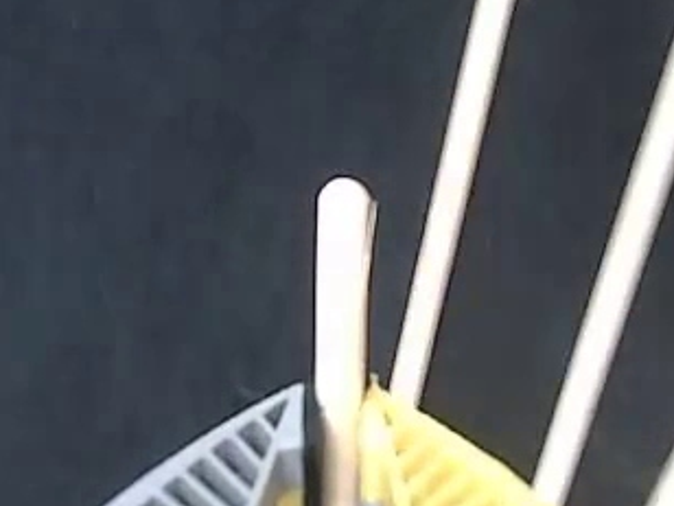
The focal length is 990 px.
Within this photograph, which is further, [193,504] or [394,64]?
[394,64]

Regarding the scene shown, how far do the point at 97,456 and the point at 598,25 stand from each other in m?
0.147

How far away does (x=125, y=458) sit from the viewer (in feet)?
0.763

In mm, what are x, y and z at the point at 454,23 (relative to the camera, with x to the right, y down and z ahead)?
(24, -47, 201)

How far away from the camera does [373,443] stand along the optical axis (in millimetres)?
125

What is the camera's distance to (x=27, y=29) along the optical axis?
0.686ft

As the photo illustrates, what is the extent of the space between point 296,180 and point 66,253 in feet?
0.176

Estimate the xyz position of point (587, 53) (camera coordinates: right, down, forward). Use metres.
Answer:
(0.051, -0.040, 0.200)

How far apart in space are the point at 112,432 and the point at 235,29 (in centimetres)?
9.6

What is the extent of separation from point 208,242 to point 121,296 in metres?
0.024

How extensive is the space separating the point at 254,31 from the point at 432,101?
0.039m

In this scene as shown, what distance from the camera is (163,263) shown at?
22.0 cm

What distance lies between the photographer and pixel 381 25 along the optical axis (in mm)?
203

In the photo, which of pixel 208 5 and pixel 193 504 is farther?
pixel 208 5

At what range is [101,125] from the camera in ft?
0.699

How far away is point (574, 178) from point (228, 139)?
0.241 feet

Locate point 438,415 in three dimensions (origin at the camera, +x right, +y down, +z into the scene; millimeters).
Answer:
(23, 37, 224)

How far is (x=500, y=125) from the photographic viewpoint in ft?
0.675

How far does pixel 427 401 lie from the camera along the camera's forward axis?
0.732 feet

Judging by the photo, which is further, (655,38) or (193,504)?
(655,38)

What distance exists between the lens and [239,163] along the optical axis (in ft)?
0.697
